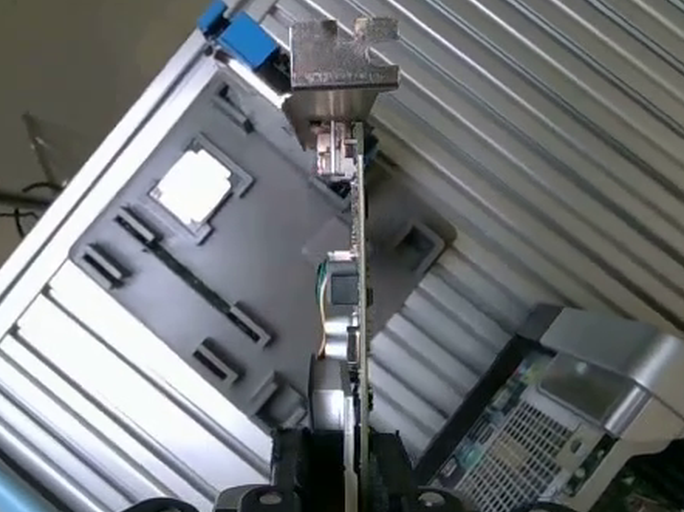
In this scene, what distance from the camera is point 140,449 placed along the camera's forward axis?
1.494 ft

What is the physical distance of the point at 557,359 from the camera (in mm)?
413

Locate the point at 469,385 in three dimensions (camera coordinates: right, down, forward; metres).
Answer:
(0.095, 0.097, 0.473)

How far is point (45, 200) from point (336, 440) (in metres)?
0.772

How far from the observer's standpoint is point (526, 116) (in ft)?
1.566

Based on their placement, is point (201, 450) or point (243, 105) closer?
point (243, 105)

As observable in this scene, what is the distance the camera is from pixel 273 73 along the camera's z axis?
310 millimetres

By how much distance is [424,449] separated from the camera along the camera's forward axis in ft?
1.536

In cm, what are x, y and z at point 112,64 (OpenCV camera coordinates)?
(-50.4, -42.1, 127.5)

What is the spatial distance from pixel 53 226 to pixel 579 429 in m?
0.380

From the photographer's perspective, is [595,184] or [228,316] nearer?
[228,316]

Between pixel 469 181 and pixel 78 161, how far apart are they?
1.042 meters

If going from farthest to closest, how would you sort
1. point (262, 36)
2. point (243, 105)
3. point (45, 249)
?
point (45, 249), point (243, 105), point (262, 36)

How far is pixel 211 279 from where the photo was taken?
1.491 feet

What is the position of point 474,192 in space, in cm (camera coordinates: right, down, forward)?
(10.1, -4.9, 47.5)

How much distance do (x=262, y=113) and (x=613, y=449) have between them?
10.34 inches

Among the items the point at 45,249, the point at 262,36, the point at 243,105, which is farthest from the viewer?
the point at 45,249

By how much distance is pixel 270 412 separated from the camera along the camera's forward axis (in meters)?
0.437

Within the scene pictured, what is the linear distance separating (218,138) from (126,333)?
165 millimetres

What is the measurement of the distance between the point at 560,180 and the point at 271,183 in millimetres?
222

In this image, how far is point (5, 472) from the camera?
16.45 inches

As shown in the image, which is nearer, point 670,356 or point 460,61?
point 670,356

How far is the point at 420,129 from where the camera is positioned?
0.472m
